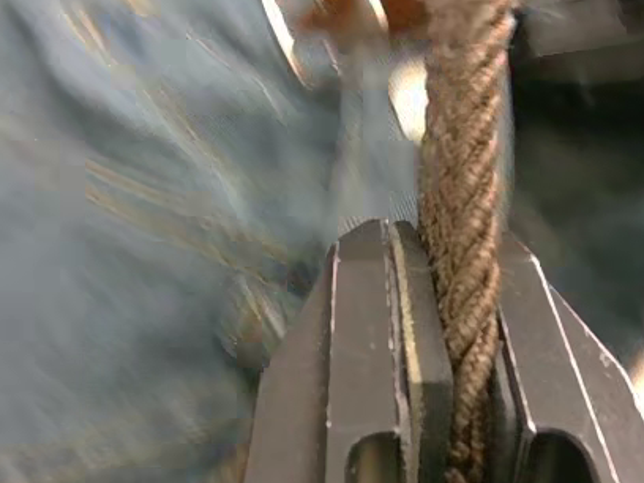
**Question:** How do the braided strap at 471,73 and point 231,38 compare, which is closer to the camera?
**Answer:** The braided strap at 471,73

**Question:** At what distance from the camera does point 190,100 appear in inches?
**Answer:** Approximately 9 inches

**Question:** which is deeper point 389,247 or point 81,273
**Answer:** Point 81,273

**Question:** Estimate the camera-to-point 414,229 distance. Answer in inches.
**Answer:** Approximately 3 inches

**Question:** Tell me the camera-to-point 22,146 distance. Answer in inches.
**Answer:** Approximately 8 inches

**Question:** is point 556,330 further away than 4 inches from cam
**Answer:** No

